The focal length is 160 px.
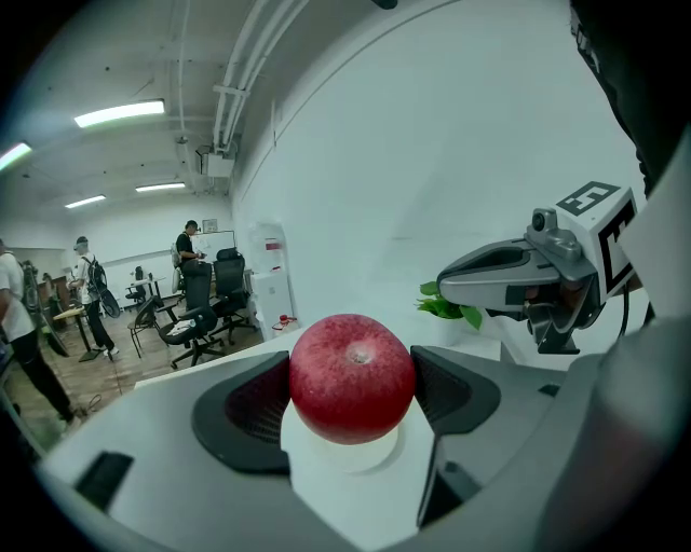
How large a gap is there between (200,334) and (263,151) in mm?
2038

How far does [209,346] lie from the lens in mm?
1572

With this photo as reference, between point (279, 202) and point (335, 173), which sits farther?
point (279, 202)

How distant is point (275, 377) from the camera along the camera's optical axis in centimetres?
6.1

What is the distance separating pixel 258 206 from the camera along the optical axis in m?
1.75

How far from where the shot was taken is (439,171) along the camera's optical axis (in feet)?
1.42

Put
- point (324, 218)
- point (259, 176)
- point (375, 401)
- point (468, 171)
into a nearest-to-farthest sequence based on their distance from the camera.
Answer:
point (375, 401), point (468, 171), point (324, 218), point (259, 176)

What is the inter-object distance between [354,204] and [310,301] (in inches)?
31.44

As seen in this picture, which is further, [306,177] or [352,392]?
[306,177]

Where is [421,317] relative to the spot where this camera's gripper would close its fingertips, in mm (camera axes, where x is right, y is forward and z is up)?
(281, 474, -118)

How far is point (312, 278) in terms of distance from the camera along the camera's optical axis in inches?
44.50

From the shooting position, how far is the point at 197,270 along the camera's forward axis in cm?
140.2

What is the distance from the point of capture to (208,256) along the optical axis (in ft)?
11.31

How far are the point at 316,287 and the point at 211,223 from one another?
173.31 inches

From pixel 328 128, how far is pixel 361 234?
65.1 centimetres

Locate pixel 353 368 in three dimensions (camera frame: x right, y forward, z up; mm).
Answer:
(3, 60, -39)

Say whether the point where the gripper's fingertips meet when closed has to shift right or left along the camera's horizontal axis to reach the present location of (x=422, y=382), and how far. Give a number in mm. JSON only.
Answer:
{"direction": "right", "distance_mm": 28}

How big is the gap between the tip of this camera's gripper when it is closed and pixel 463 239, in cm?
50.1

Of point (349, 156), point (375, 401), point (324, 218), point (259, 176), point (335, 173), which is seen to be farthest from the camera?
point (259, 176)

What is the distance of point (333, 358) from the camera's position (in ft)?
0.21

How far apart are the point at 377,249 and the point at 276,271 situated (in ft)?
3.57

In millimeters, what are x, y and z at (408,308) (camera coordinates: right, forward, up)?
(249, 622, -144)

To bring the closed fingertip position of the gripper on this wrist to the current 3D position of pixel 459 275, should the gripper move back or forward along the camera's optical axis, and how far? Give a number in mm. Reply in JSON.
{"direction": "forward", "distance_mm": 22}

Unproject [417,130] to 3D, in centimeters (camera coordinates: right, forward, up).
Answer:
(24.9, 43.8, 50.3)

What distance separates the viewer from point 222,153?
81.00 inches

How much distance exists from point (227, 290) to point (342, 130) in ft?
7.47

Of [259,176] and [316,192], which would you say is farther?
[259,176]
